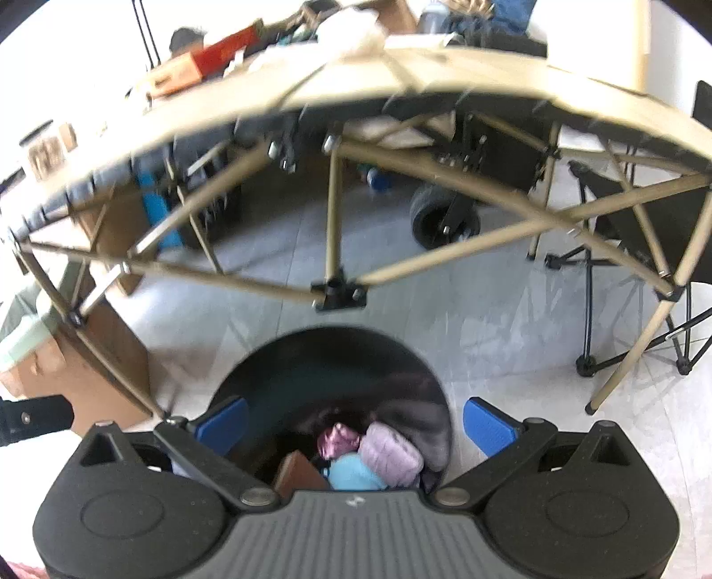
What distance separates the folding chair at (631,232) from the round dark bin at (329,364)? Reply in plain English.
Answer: Taking depth into account, the folding chair at (631,232) and the round dark bin at (329,364) are 480 mm apart.
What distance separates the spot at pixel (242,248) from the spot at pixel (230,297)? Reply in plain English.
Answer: Taking depth into account, the spot at pixel (242,248) and the spot at pixel (230,297) are 204 mm apart.
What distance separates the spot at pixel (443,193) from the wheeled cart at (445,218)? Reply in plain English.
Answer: Taking depth into account, the spot at pixel (443,193) and the wheeled cart at (445,218) are 59 mm apart.
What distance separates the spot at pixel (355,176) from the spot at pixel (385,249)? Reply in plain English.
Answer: Taking depth into account, the spot at pixel (355,176) and the spot at pixel (385,249) are 463 mm apart.
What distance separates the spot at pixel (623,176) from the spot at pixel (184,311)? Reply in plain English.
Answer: Taking depth into account, the spot at pixel (623,176) and the spot at pixel (184,311) are 952 mm apart.
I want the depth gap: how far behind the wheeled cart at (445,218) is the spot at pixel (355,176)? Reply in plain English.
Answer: Measured from the camera, the spot at pixel (355,176) sits behind the wheeled cart at (445,218) by 424 mm.
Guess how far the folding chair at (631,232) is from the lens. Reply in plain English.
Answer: Seen from the camera, the folding chair at (631,232) lies at a depth of 357 mm.
